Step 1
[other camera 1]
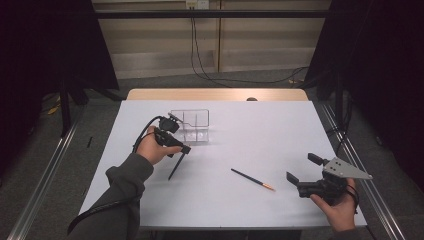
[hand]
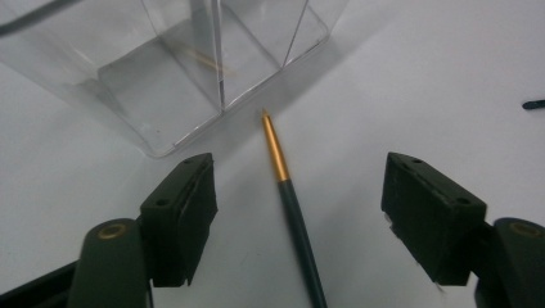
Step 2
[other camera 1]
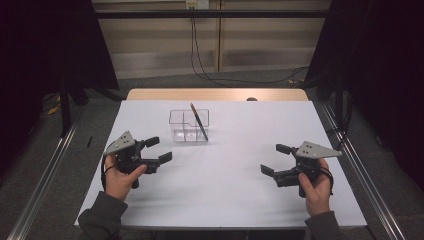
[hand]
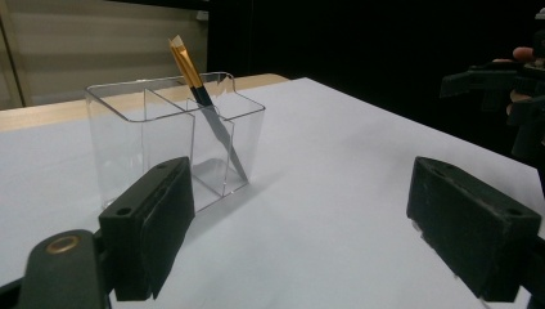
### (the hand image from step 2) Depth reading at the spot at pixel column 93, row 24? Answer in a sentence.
The distance from the camera to the spot at pixel column 93, row 24 comes out to 130 centimeters.

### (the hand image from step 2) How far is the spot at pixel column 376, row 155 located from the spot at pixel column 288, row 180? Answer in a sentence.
The segment joining the spot at pixel column 376, row 155 and the spot at pixel column 288, row 180 has a length of 17 centimeters.

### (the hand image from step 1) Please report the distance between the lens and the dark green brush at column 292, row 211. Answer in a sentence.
The dark green brush at column 292, row 211 appears at a camera distance of 14 centimeters.

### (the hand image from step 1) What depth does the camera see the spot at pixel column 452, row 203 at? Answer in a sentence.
Seen from the camera, the spot at pixel column 452, row 203 lies at a depth of 7 centimeters.

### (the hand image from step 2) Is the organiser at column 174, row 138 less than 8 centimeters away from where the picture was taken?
no

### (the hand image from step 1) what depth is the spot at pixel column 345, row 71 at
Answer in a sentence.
From the lens, the spot at pixel column 345, row 71 is about 16 centimeters away.

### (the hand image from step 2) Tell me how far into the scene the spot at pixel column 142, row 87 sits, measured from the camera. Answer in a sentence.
The estimated depth of the spot at pixel column 142, row 87 from the camera is 21 centimeters.

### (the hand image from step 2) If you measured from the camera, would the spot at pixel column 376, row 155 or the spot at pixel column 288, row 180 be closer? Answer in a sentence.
Between the spot at pixel column 376, row 155 and the spot at pixel column 288, row 180, the lens is nearest to the spot at pixel column 288, row 180.

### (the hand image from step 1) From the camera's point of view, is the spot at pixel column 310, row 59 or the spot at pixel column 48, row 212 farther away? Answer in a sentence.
Ranking the spot at pixel column 48, row 212 and the spot at pixel column 310, row 59 by depth, the farther comes out as the spot at pixel column 310, row 59.

